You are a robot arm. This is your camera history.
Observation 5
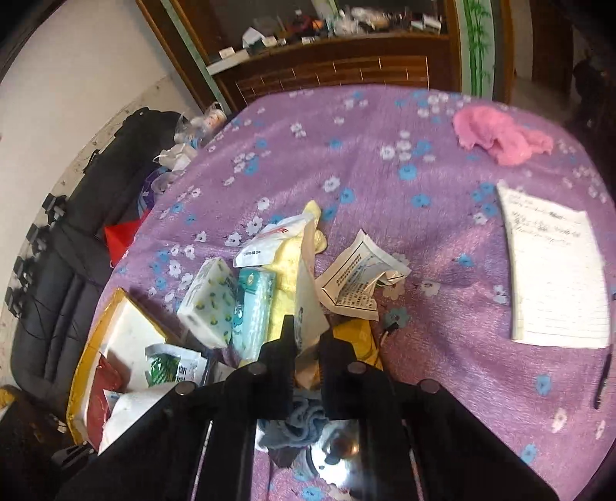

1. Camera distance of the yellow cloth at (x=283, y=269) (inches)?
8
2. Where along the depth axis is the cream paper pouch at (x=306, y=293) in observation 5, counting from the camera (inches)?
5
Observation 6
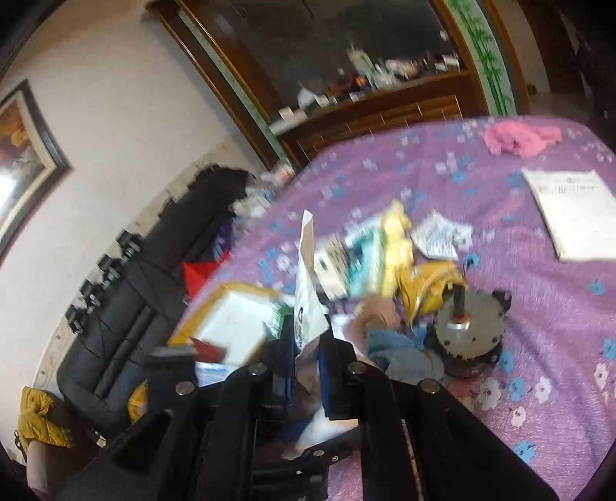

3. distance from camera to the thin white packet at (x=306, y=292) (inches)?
4
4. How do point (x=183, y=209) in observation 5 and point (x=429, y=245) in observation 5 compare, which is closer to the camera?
point (x=429, y=245) in observation 5
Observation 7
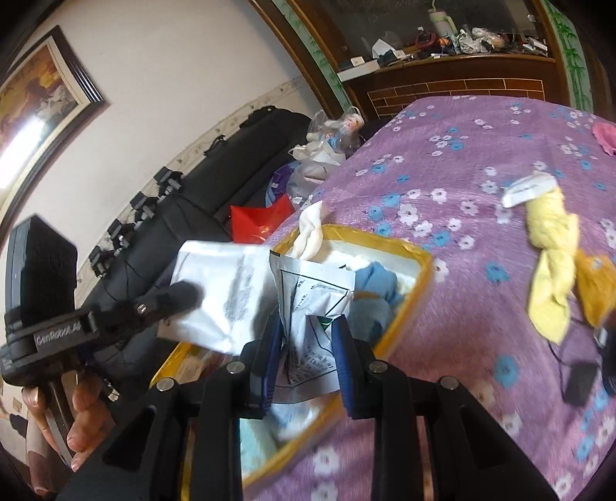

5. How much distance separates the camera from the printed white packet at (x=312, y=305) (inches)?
4
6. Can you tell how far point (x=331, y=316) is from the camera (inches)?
4
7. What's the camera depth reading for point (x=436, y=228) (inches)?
9
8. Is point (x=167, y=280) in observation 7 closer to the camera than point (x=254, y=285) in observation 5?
No
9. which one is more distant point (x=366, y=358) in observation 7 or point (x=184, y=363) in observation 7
point (x=184, y=363) in observation 7
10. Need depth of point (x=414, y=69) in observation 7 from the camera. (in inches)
30
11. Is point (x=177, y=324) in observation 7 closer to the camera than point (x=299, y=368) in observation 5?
No
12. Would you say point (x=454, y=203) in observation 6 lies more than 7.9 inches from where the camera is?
Yes
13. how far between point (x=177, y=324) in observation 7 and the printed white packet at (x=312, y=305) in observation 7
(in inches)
4
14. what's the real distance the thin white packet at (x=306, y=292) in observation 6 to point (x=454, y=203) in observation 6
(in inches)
12
